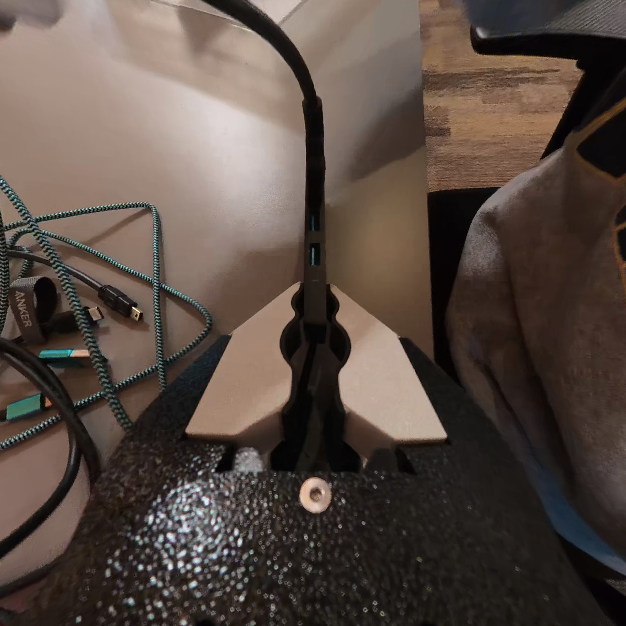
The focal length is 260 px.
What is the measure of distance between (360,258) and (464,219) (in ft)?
0.727

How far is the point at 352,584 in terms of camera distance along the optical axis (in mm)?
40

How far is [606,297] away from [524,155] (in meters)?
1.306

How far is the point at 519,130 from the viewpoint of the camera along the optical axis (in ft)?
3.656

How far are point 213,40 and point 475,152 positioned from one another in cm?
120.9

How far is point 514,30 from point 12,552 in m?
0.483

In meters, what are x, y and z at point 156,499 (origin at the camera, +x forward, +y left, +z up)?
(0.052, 0.031, -0.037)

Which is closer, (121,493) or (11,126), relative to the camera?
(121,493)

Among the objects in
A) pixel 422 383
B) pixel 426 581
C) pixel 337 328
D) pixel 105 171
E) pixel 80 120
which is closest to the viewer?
pixel 426 581

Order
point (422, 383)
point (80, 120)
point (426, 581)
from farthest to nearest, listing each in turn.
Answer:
point (80, 120) → point (422, 383) → point (426, 581)

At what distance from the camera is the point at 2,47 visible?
28.6cm

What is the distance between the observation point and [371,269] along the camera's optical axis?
16.2cm

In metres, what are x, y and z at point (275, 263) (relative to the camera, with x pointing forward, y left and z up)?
(0.169, 0.024, 0.032)

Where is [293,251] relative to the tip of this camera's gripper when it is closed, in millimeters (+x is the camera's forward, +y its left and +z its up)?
(19, 13, 25)

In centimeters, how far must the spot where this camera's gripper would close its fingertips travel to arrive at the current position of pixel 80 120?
27.2

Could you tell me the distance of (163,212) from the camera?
191 millimetres

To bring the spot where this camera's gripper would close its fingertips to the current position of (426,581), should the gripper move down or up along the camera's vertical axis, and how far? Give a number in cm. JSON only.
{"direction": "down", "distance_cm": 5.6}

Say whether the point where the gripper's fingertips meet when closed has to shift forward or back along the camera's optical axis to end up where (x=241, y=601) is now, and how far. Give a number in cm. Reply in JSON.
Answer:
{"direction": "back", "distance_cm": 11.4}

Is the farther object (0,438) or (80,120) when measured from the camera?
(80,120)

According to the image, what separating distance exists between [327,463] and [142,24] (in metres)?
0.449

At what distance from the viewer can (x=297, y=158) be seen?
198 mm

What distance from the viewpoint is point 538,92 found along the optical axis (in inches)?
46.39

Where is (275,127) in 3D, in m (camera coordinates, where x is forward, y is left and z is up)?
(0.211, 0.030, 0.149)

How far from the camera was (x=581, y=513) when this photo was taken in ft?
0.580

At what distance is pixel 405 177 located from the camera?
18.4cm

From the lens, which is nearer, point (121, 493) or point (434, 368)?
point (121, 493)

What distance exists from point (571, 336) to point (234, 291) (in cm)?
22.7
